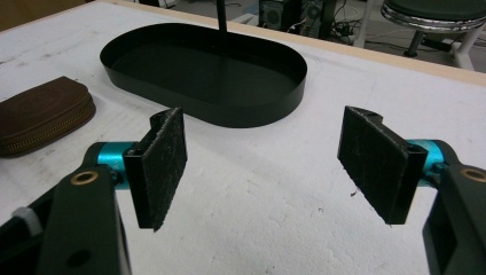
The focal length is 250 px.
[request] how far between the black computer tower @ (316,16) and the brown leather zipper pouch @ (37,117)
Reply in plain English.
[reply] The distance from the black computer tower @ (316,16) to the brown leather zipper pouch @ (37,117) is 1661 millimetres.
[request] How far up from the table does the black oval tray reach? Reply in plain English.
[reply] In this pose, the height of the black oval tray is 29 millimetres.
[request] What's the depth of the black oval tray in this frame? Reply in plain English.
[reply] The camera is separated from the black oval tray by 338 millimetres.
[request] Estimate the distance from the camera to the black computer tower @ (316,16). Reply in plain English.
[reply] Measured from the camera, the black computer tower @ (316,16) is 1573 millimetres away.
